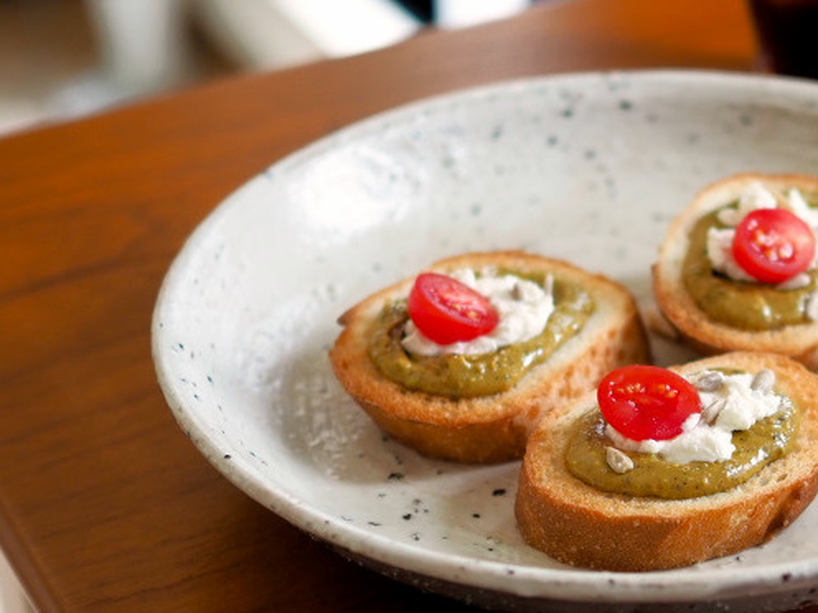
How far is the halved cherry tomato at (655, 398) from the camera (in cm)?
57.8
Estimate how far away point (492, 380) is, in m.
0.604
